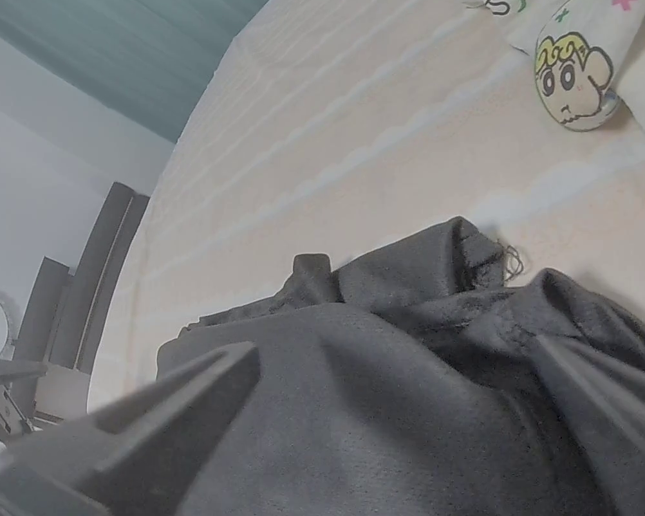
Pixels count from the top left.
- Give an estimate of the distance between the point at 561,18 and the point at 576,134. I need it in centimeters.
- Looks like 4.9 cm.
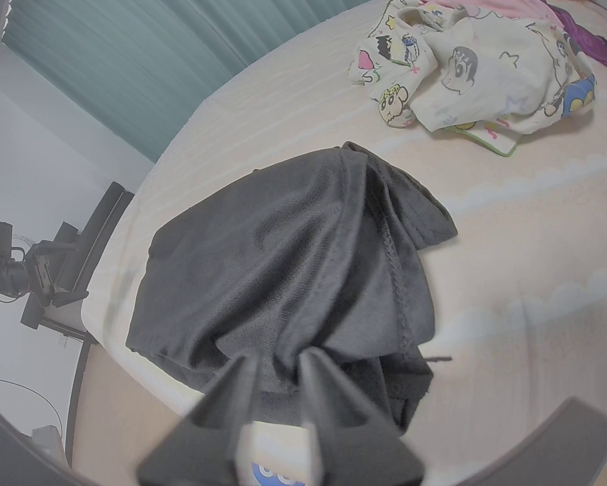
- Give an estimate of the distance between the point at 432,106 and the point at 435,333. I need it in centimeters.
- Looks like 15.6 cm.
